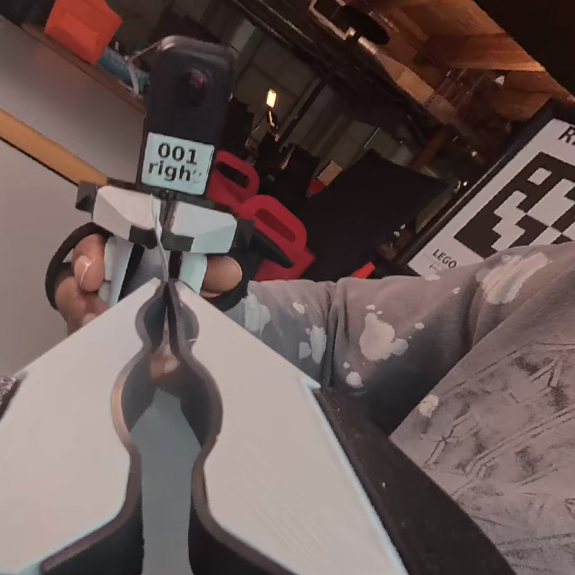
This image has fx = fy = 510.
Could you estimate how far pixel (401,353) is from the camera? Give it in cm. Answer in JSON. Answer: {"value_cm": 44.0}
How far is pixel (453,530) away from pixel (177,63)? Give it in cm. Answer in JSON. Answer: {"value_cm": 26.6}
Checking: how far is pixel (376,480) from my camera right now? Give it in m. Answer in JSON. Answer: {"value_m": 0.080}
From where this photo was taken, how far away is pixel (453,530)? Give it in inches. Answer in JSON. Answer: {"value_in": 2.9}
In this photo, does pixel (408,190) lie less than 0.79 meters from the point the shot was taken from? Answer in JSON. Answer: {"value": false}
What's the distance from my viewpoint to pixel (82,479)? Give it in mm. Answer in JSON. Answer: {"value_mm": 69}
